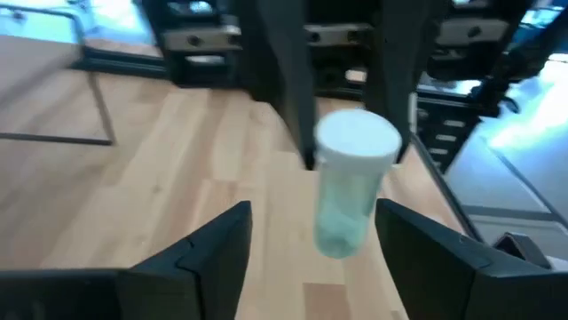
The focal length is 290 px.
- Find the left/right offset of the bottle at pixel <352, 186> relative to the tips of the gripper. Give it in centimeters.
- 1.1 centimeters to the right
